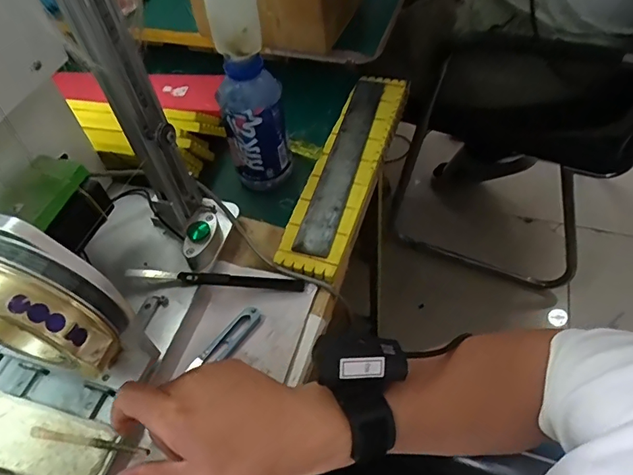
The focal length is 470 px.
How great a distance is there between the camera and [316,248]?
49.9 centimetres

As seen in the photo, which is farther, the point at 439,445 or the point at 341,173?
the point at 341,173

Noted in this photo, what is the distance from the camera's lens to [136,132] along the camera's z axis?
42.6 centimetres

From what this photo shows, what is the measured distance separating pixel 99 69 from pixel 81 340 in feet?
0.700

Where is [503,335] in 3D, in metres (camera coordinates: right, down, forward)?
(0.164, 0.086, 0.412)

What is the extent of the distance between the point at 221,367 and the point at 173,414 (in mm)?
56

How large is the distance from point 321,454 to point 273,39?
0.510 m

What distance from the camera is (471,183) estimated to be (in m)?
1.327

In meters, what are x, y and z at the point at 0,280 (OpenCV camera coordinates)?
(-0.190, 0.026, 0.284)

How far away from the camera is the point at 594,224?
123.8cm

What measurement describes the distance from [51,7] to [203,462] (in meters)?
0.343

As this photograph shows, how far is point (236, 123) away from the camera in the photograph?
50.2 centimetres

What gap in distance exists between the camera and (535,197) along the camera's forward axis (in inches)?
47.84

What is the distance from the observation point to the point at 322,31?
56.7 cm

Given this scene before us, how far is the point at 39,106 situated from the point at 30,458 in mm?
313

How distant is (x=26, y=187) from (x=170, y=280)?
0.495 ft

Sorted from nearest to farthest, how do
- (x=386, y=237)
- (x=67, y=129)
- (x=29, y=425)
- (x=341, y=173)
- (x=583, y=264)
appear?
(x=29, y=425) → (x=67, y=129) → (x=341, y=173) → (x=386, y=237) → (x=583, y=264)

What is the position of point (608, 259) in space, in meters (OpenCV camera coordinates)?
(0.825, 0.063, 1.331)

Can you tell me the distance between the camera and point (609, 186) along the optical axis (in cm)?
109.4

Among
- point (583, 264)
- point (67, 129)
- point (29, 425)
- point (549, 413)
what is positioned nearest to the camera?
point (549, 413)

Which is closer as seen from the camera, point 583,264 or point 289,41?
point 289,41

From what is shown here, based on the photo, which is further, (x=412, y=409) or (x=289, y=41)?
(x=289, y=41)

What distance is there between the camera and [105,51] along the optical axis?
37.0cm
